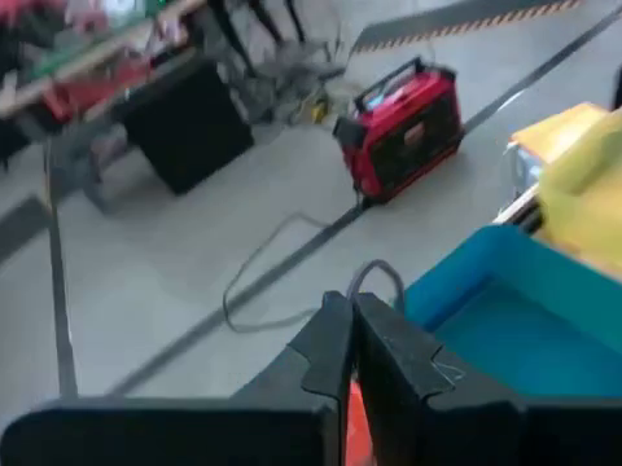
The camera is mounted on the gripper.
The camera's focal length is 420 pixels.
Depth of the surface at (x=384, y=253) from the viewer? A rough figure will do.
Roughly 63 in from the viewpoint.
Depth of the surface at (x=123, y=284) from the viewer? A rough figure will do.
Roughly 82 in from the viewpoint.
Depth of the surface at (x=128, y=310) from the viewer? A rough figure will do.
Roughly 76 in from the viewpoint.
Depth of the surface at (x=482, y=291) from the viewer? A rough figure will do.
Roughly 15 in from the viewpoint.
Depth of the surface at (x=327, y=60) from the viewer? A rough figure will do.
Roughly 122 in from the viewpoint.
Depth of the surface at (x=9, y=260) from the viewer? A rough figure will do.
Roughly 108 in from the viewpoint.
